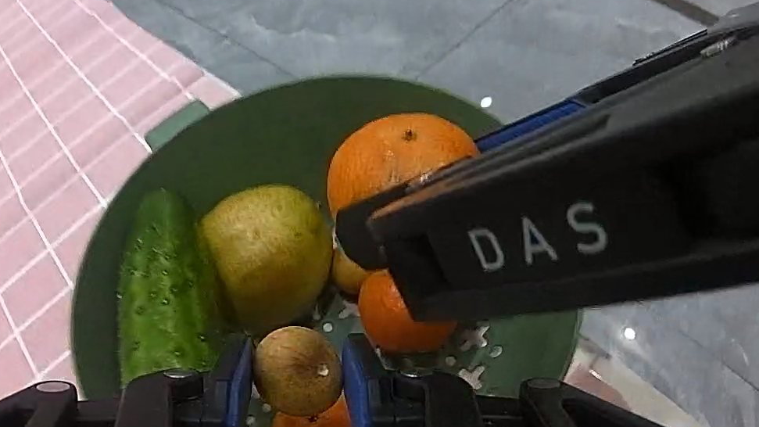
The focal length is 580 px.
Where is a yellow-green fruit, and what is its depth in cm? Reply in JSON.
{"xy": [268, 236], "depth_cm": 24.1}
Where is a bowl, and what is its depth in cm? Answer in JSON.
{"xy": [281, 134], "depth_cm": 26.9}
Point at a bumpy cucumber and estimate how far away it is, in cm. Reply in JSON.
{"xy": [168, 282], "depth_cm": 19.9}
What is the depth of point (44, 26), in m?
0.529
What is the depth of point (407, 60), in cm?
97.7
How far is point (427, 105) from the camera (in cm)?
23.9
